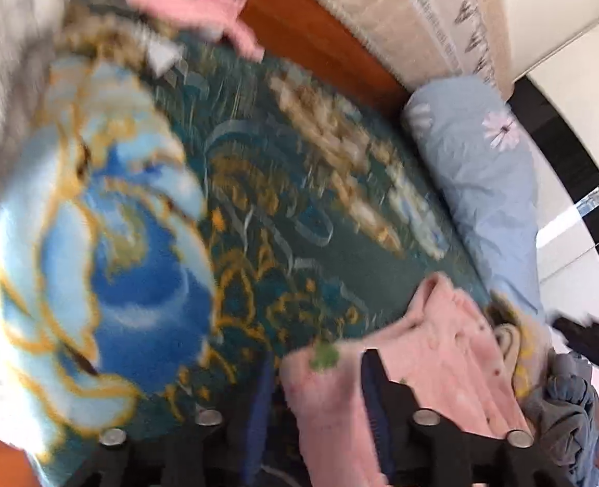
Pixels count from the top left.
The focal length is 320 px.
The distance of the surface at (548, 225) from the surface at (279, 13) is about 70.4 inches.
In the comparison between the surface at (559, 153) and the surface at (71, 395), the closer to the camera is the surface at (71, 395).
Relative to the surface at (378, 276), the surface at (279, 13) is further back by 6.2 inches.
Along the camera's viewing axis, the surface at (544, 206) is 56.6 inches out.
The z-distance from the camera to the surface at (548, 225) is 56.5 inches.
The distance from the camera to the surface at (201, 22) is 11.7 inches.
